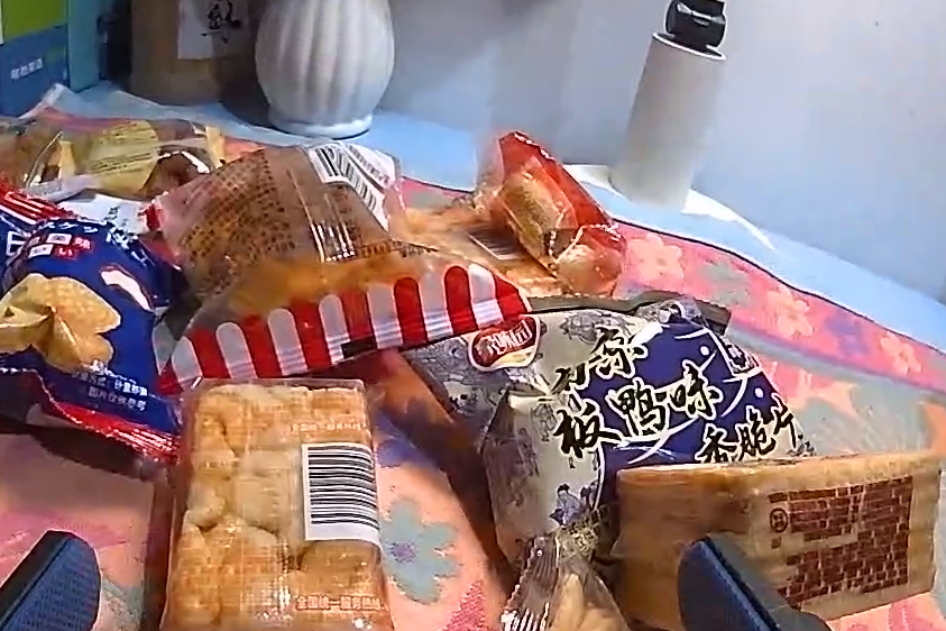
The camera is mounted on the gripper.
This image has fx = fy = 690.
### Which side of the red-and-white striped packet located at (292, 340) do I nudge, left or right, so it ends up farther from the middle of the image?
Right

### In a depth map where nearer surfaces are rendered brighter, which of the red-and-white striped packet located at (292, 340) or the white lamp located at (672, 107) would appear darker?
The white lamp

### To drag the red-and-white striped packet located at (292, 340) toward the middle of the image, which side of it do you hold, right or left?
Right

